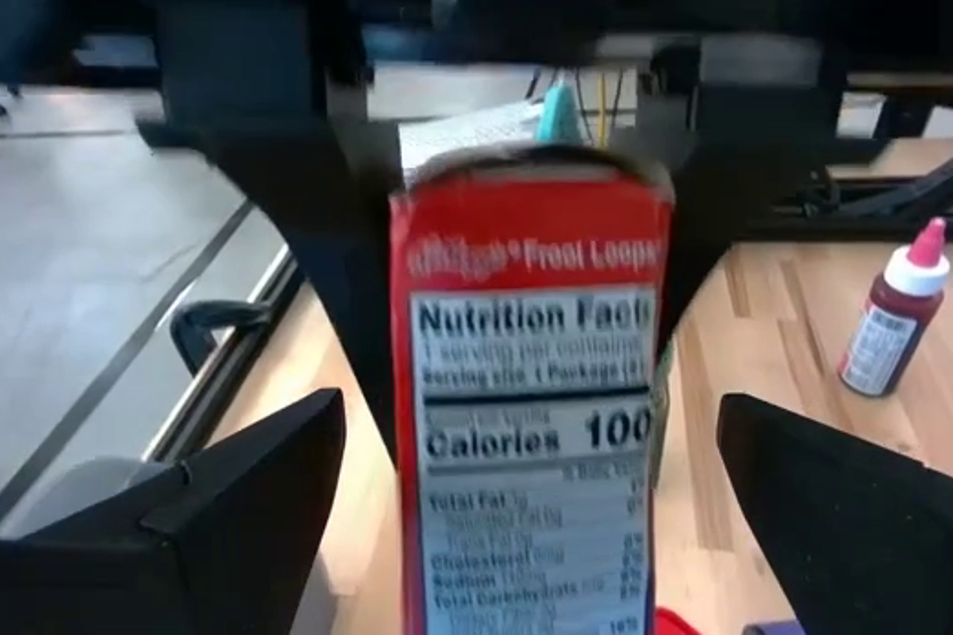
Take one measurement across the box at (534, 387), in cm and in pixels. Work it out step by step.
Real size ≈ 3.7 cm
Edges: (397, 387), (650, 387)
Size in the image = 650 − 397 = 253 px
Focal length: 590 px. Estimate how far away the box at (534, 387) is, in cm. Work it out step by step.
Depth = focal length × real size ÷ size in the image = 590 × 3.7 ÷ 253 = 8.6 cm
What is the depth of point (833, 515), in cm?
7.7
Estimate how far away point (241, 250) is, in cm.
213.2
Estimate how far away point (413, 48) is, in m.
0.095
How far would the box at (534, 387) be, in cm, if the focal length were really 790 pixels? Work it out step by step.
Depth = focal length × real size ÷ size in the image = 790 × 3.7 ÷ 253 = 11.6 cm
